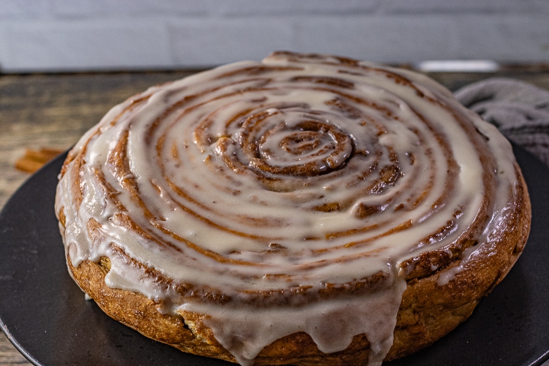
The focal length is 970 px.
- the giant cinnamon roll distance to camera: 475 mm.
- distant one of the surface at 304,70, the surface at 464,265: The surface at 304,70.
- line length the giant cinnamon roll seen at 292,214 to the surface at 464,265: 87 mm.
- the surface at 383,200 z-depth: 483 mm.
